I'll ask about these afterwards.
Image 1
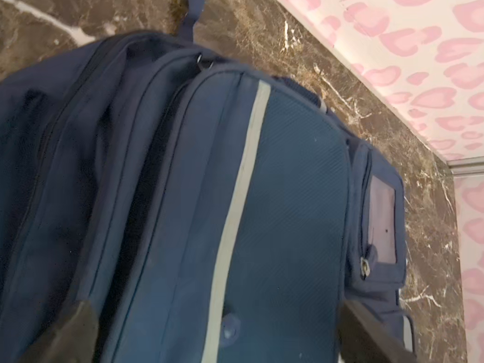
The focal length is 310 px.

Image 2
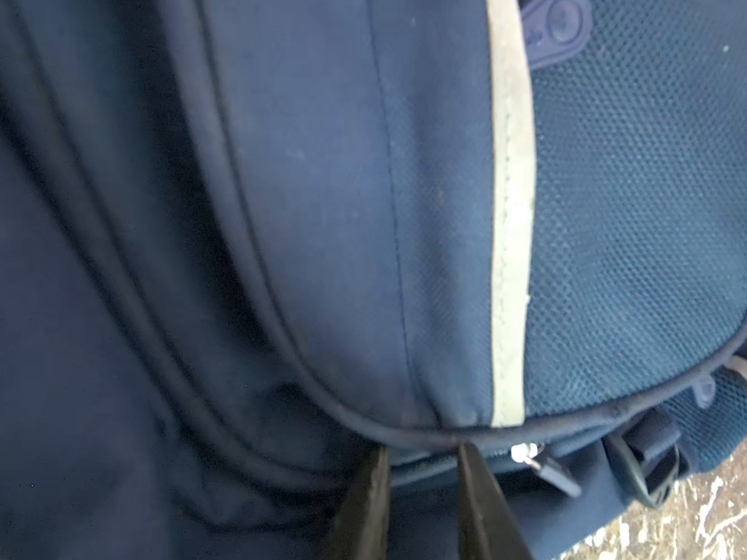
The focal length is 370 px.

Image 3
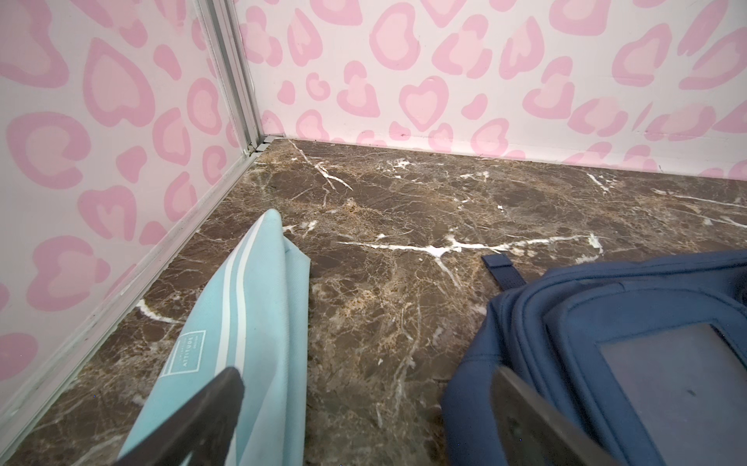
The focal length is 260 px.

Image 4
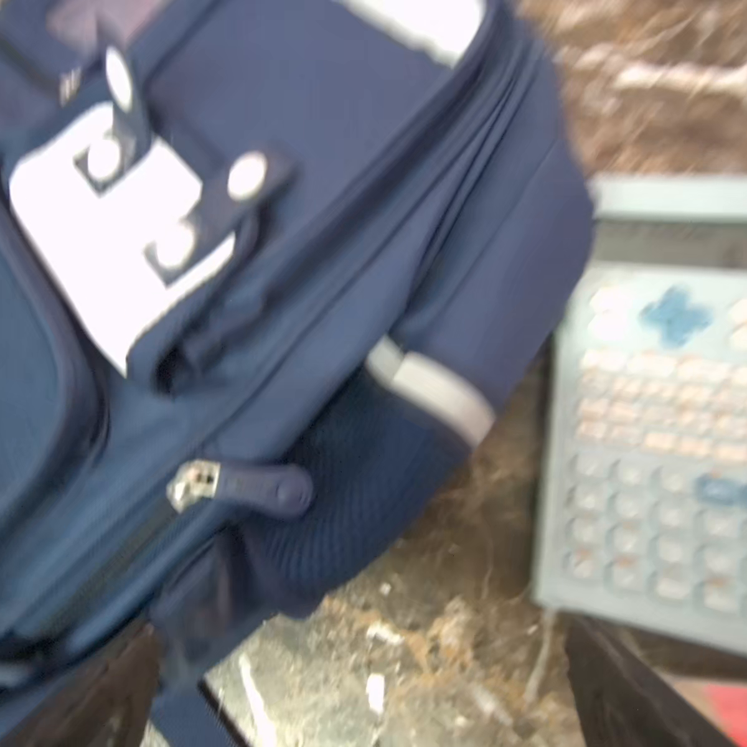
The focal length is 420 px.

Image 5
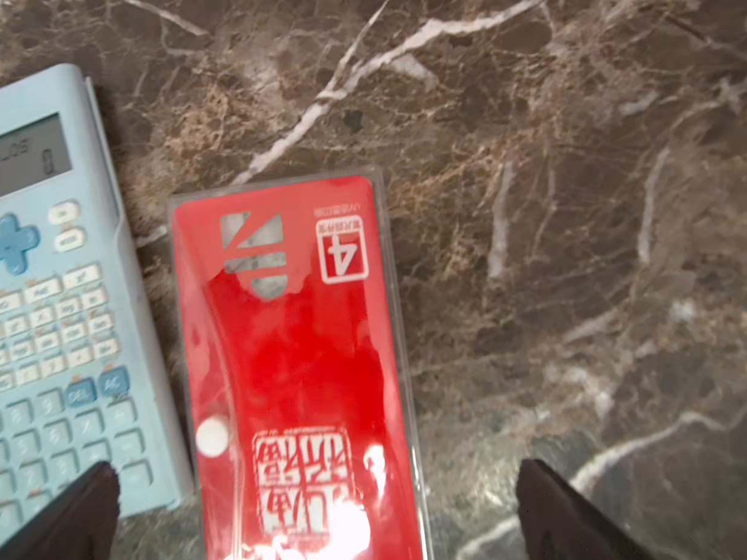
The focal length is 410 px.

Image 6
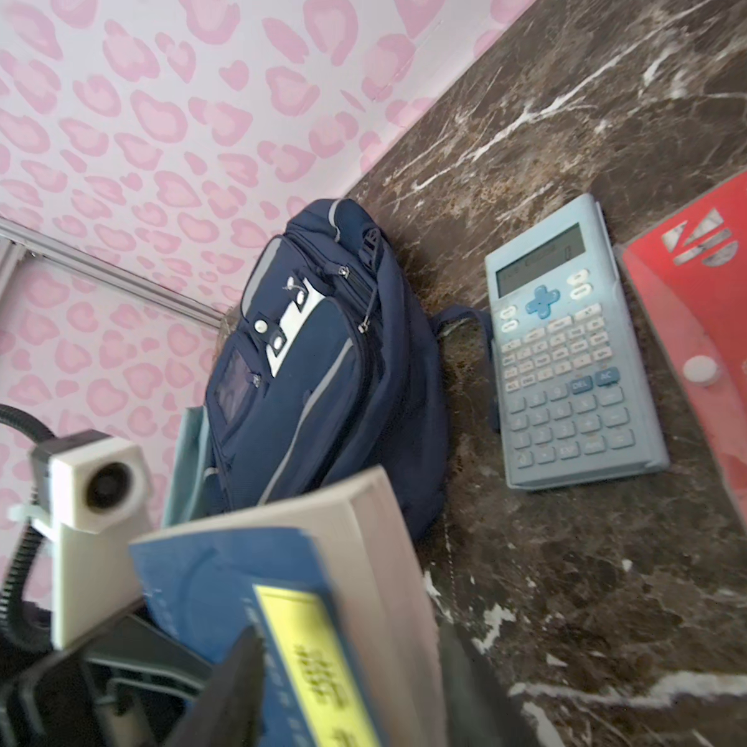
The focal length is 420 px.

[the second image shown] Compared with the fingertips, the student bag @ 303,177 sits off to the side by 0.019 m left.
